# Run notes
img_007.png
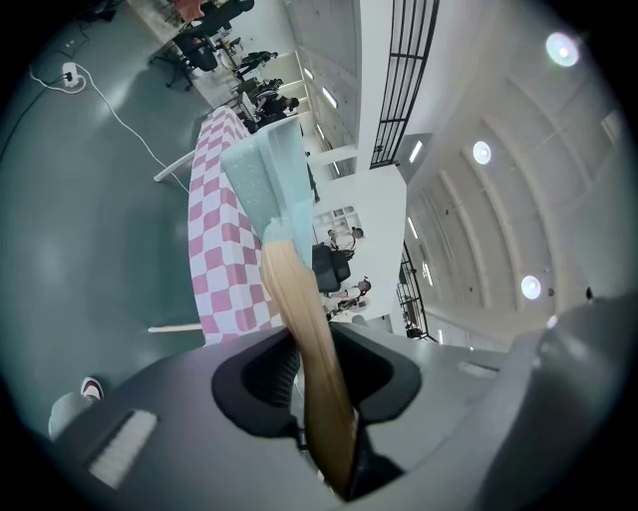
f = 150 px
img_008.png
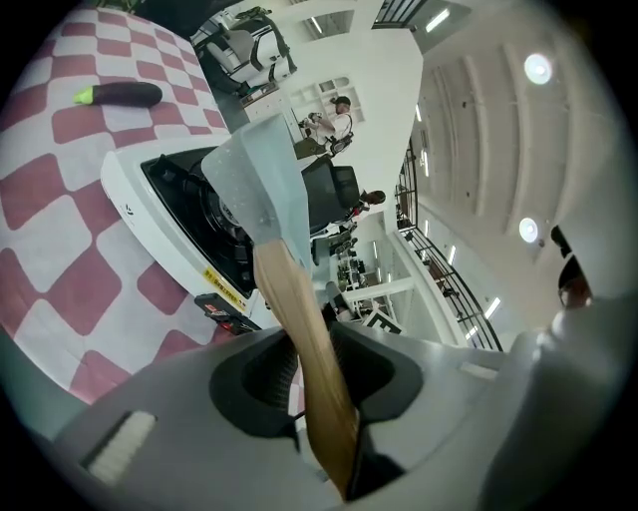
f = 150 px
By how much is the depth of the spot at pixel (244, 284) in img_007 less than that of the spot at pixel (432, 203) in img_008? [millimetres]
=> 6128 mm.
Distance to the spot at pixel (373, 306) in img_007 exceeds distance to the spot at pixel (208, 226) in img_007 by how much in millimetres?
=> Approximately 3186 mm.
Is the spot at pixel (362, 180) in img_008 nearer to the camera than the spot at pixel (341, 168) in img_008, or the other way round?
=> The spot at pixel (341, 168) in img_008.
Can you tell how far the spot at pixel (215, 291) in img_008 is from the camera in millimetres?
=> Approximately 161 mm.
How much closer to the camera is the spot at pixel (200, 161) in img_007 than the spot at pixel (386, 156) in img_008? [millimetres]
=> 2181 mm.
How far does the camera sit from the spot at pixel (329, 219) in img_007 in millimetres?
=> Approximately 4005 mm.
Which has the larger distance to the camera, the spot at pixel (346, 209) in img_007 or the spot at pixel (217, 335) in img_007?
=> The spot at pixel (346, 209) in img_007.
